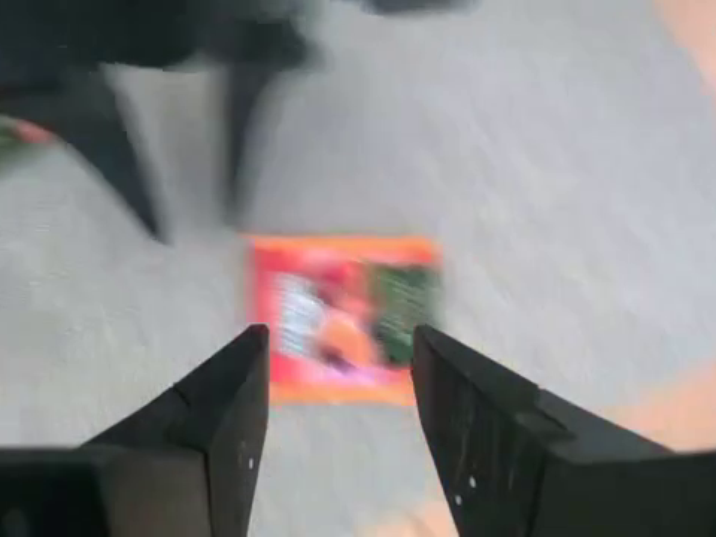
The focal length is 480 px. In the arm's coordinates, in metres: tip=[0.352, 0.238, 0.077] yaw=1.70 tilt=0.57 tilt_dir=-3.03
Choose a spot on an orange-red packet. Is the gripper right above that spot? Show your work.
Orange-red packet: pixel (345, 316)
Where the gripper would land: (328, 362)
Offset right in the picture ≈ 0.007 m
Offset up in the picture ≈ 0.018 m
Picture right, in the arm's axes = (cos(yaw), sin(yaw)) = (cos(1.70), sin(1.70)) = (-0.129, 0.992)
Picture up, in the arm's axes = (-sin(yaw), cos(yaw)) = (-0.992, -0.129)
Move = offset right × picture right + offset up × picture up = 0.007 × (-0.129, 0.992) + 0.018 × (-0.992, -0.129) = (-0.019, 0.005) m
New position = tip + move = (0.352, 0.238) + (-0.019, 0.005) = (0.333, 0.243) m
Distance to move = √((-0.019)² + 0.005²) = 0.01965 m
Lined up (within 0.02 m)? 0.01965 < 0.02, so yes
